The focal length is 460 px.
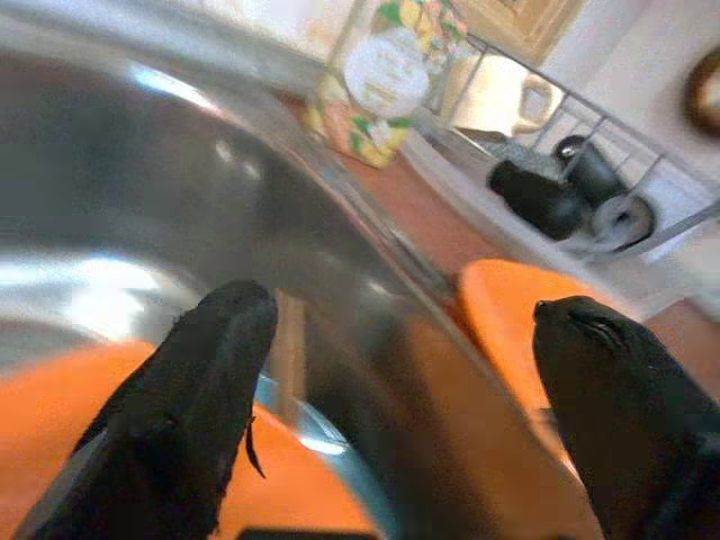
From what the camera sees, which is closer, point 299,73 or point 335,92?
point 335,92

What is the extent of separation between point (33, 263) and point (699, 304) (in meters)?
0.76

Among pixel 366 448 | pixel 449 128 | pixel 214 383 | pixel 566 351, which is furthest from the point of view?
pixel 449 128

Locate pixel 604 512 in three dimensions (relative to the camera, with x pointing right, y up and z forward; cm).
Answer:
(3.9, -3.9, 7.3)

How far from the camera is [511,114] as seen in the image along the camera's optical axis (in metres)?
0.45

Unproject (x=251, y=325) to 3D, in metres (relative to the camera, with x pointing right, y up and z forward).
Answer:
(-0.021, -0.010, 0.085)

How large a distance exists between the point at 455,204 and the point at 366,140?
9.4cm

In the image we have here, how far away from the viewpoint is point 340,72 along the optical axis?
0.33m

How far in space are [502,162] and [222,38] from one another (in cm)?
25.0

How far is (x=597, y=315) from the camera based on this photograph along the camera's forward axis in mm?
82

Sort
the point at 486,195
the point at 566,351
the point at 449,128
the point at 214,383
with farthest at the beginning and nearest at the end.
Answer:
the point at 449,128
the point at 486,195
the point at 566,351
the point at 214,383

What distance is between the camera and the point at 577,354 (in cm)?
8.2

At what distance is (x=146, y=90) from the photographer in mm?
272

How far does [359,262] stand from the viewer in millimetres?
269

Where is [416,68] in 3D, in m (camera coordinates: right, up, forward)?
(0.040, 0.149, 0.332)

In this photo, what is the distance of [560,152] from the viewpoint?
58.0cm

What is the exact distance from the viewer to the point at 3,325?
0.862 ft

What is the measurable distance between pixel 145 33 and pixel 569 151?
1.599ft

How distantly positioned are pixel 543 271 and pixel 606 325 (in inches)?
9.12

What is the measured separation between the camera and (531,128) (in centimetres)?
45.3

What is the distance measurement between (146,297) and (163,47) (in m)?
0.17

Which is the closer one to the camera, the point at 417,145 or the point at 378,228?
the point at 378,228

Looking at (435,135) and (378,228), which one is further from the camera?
(435,135)
